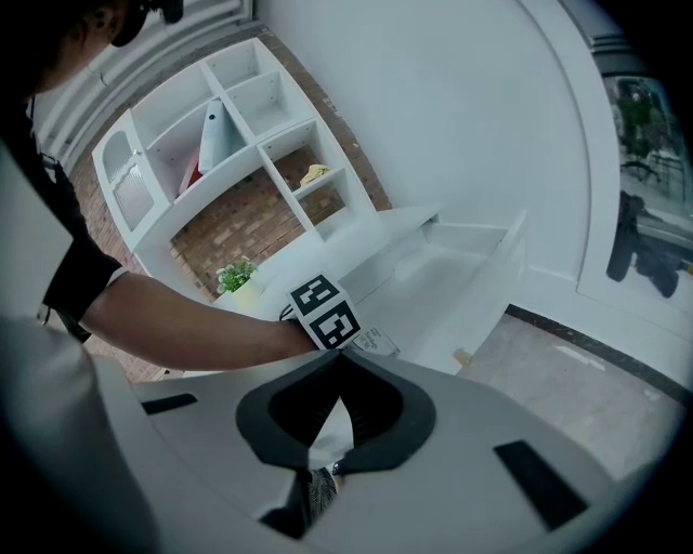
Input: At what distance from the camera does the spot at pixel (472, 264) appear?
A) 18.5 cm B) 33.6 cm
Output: B)
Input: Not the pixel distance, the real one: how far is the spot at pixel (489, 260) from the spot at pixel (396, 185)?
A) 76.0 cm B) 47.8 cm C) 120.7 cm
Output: A)
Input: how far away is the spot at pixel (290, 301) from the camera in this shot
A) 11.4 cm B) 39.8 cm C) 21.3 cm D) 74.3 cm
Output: C)
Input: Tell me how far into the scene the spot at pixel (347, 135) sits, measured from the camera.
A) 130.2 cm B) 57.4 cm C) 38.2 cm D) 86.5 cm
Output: D)
